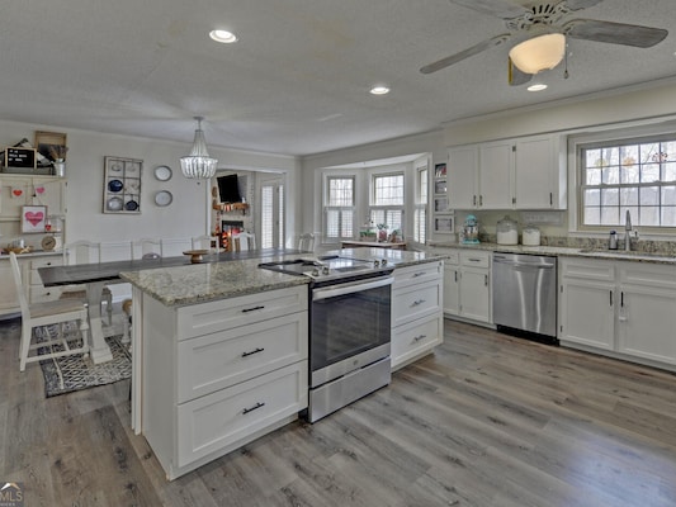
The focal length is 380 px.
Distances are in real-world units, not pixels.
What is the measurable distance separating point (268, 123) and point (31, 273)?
3.17 meters

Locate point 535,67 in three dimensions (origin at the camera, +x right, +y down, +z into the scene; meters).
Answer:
(1.03, -0.96, 1.95)

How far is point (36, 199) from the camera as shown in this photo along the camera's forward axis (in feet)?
15.7

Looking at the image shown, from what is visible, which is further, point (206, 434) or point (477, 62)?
point (477, 62)

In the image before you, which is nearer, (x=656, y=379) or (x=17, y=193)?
(x=656, y=379)

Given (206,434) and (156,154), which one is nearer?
(206,434)

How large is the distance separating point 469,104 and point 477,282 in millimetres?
1900

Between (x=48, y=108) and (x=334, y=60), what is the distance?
3.23m

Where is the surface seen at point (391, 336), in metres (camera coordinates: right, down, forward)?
(0.41, 0.63, 2.88)

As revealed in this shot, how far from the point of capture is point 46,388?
2854 mm

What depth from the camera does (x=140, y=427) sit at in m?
2.26

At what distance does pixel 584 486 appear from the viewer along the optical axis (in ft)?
5.72

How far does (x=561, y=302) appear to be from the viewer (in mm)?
3559

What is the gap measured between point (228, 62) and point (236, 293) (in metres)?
1.90

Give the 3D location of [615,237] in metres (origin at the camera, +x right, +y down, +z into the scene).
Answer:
(2.72, -0.16, 3.64)

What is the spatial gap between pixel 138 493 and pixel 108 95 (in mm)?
3395

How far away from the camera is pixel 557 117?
3.80 metres

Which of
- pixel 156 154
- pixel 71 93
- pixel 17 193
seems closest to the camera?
pixel 71 93

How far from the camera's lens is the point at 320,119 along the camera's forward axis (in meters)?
4.55

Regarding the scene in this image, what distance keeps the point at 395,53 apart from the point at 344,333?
6.50 ft

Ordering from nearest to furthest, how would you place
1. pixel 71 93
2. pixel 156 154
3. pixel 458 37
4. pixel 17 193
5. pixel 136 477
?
pixel 136 477, pixel 458 37, pixel 71 93, pixel 17 193, pixel 156 154

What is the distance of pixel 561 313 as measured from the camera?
3.56 meters

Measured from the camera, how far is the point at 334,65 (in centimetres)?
293
